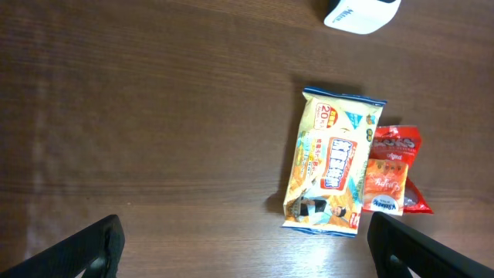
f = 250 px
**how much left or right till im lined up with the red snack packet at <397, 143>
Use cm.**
24.7 cm right.

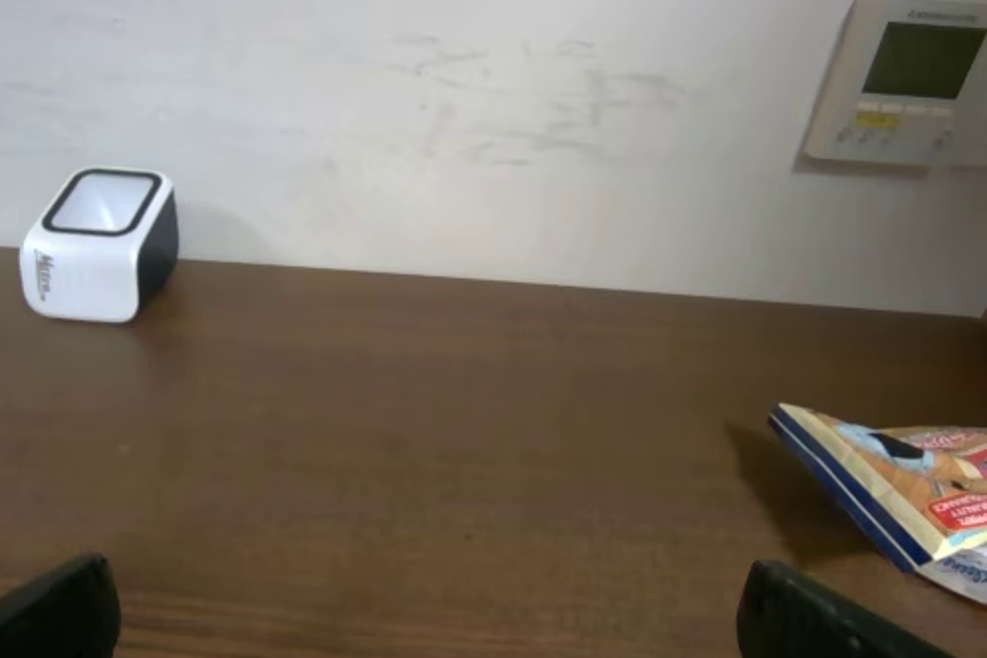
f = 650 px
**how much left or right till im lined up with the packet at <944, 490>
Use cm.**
22.8 cm right.

